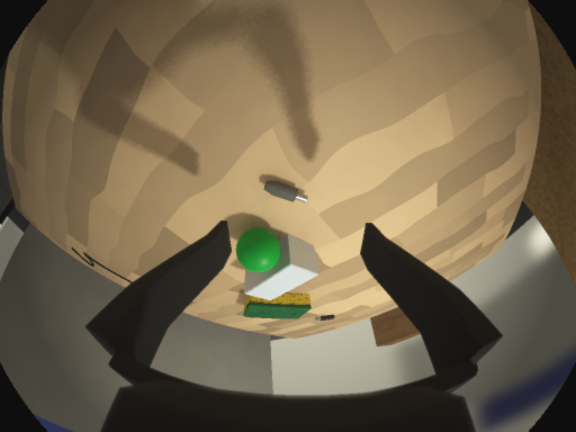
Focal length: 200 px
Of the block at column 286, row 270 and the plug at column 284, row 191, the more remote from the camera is the block.
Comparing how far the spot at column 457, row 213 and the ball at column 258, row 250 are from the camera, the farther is the spot at column 457, row 213.
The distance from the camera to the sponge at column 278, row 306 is 27.5 cm.
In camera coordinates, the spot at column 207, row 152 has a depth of 12.7 cm.
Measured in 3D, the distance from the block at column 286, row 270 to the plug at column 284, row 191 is 7.3 cm.
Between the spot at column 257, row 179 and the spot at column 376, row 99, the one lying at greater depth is the spot at column 257, row 179.
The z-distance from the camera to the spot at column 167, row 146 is 11.9 cm.
